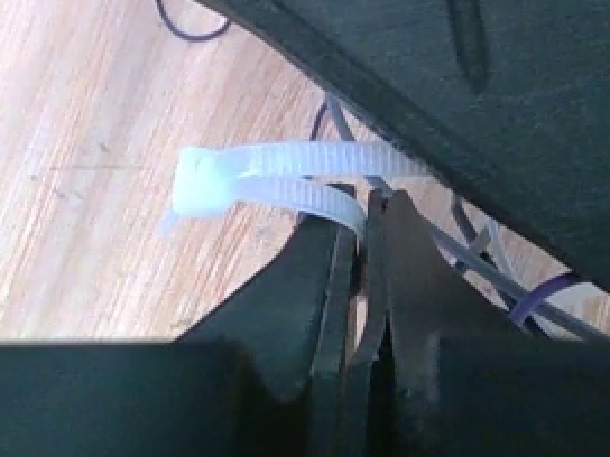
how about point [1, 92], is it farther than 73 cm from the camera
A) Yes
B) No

B

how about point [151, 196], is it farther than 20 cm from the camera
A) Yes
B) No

A

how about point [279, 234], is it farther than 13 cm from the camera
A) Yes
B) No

A

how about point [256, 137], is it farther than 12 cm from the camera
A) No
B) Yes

B

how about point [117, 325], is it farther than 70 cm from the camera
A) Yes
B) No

B

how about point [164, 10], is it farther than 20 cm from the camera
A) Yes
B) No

A

